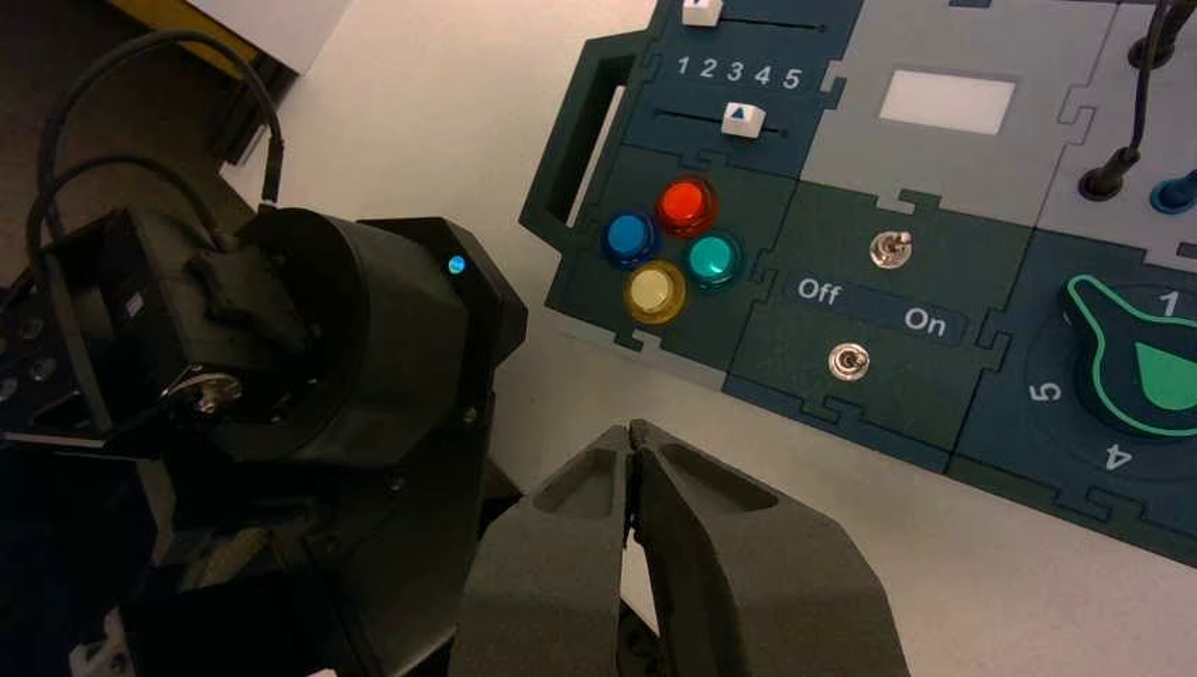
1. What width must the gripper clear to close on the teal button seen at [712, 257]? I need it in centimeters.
2.4 cm
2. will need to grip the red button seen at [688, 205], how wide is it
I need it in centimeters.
3.0 cm
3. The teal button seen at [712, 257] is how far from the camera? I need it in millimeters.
292 mm
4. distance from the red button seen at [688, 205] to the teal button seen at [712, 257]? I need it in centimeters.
3.1 cm
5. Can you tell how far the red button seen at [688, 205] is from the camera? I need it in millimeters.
302 mm
